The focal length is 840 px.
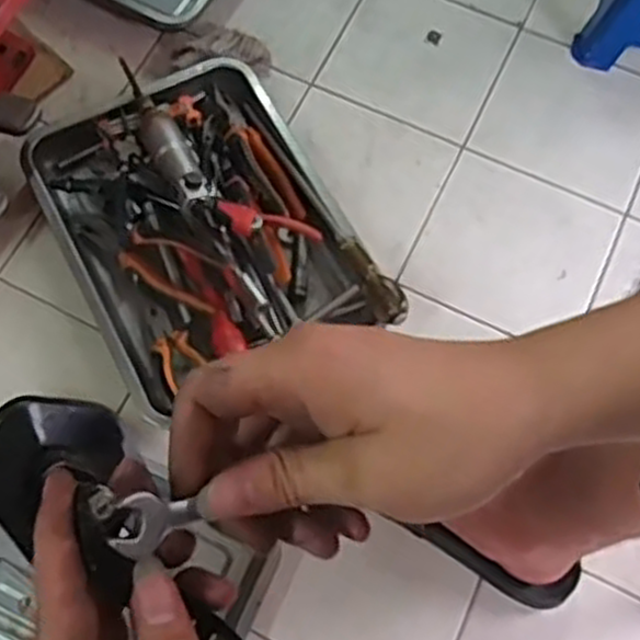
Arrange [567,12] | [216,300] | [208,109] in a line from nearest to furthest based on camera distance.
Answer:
[216,300] → [208,109] → [567,12]

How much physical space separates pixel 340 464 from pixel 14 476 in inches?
4.49

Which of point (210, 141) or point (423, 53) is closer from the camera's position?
point (210, 141)

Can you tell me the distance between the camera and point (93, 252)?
3.035 ft

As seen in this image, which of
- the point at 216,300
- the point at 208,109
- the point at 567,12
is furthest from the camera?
the point at 567,12

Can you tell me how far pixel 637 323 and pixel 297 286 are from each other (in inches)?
26.10

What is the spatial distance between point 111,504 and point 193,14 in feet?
2.878

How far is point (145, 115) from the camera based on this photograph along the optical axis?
0.944 metres

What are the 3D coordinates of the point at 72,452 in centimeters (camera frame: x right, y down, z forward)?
(-8.9, 4.7, 29.3)

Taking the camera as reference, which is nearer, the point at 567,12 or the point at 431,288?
the point at 431,288

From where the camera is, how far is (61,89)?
3.365 feet

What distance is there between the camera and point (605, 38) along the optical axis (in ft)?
3.614

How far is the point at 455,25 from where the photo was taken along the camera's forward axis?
1.114 m

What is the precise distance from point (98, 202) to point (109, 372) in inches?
8.01

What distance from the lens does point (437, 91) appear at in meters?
1.067

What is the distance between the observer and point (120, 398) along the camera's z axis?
0.865m

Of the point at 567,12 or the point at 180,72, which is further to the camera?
the point at 567,12

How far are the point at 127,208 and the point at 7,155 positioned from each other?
166mm

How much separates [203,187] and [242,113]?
0.575ft

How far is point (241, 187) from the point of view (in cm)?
94.0

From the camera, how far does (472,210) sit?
3.324 ft

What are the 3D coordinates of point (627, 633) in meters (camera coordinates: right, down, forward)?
(0.291, 0.301, 0.846)

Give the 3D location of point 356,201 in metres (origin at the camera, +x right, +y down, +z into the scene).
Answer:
(0.041, -0.138, 0.983)
